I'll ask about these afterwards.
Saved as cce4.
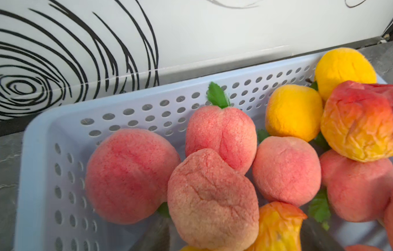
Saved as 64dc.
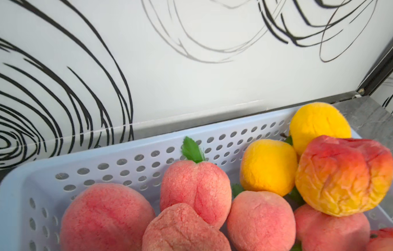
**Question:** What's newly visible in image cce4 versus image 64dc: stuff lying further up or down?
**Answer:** down

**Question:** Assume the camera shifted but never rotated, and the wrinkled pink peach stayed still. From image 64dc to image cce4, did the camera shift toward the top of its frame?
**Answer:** no

